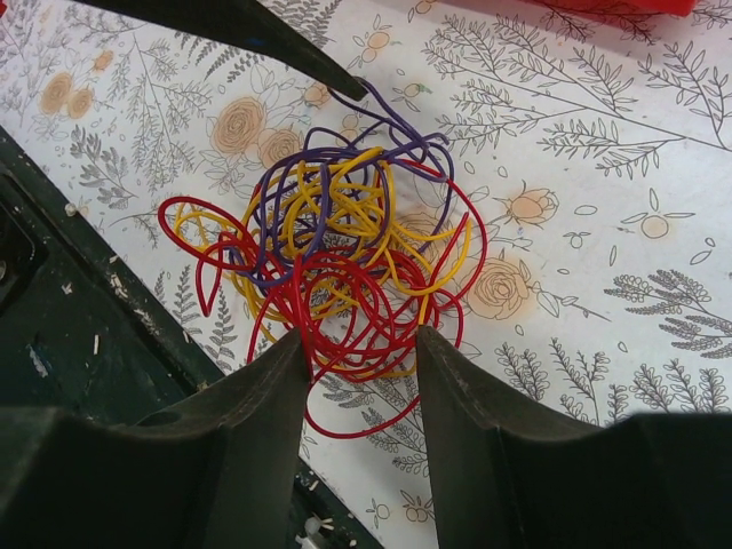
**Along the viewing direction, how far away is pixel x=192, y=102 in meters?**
0.300 m

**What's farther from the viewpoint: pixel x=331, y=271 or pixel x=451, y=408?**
Pixel x=331, y=271

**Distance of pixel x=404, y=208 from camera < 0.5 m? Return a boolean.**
True

